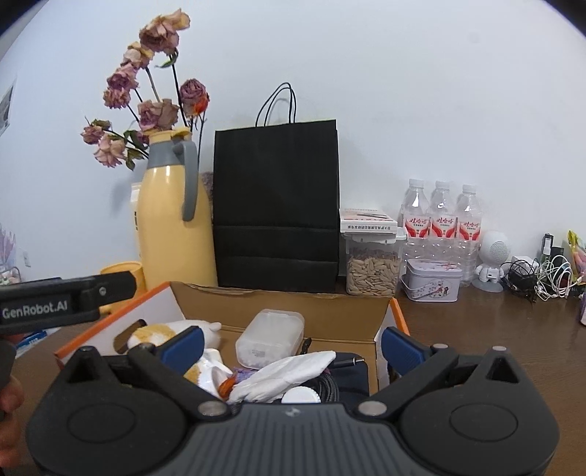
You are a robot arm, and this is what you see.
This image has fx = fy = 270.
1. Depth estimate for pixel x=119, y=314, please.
280 millimeters
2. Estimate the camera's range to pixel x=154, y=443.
40 millimeters
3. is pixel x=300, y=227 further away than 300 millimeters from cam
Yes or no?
yes
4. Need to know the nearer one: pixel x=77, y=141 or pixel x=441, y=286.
pixel x=441, y=286
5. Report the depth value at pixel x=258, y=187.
507 millimeters
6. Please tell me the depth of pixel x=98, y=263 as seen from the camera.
798 millimeters
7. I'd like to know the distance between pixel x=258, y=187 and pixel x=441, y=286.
396 millimeters
